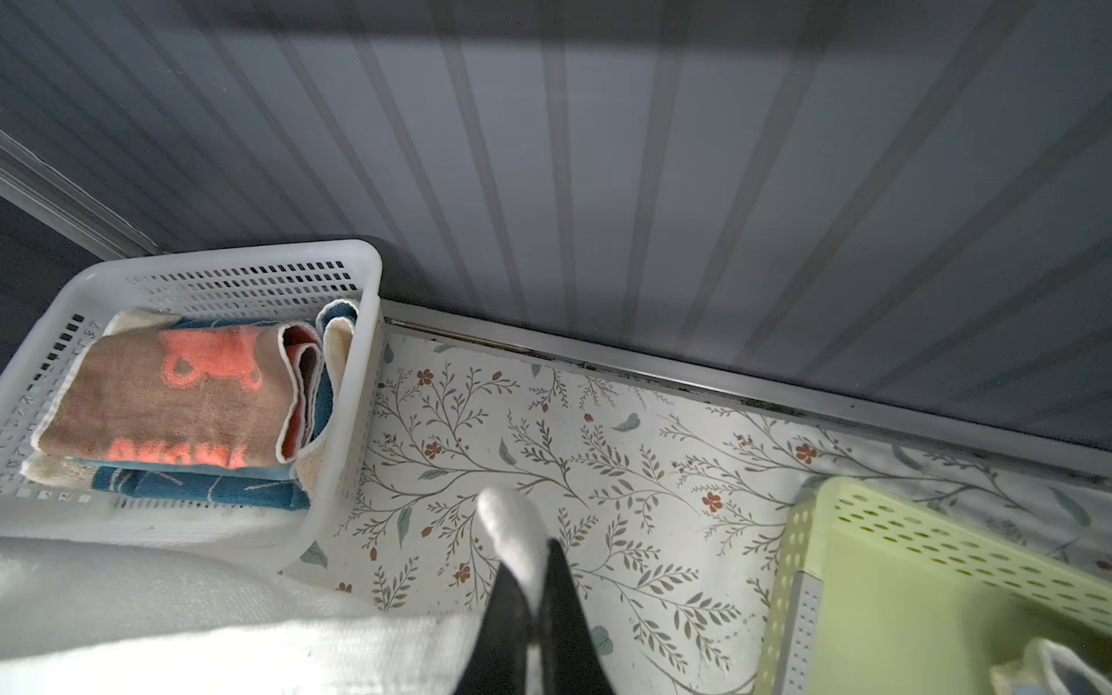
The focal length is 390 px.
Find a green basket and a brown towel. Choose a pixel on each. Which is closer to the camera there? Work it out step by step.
Green basket: at (909, 602), depth ≈ 28.4 cm
Brown towel: at (191, 397), depth ≈ 38.8 cm
Compare the depths: 28.4 < 38.8
Answer: green basket
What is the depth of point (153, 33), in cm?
25.5
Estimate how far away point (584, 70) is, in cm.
19.6
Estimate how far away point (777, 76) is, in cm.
17.4
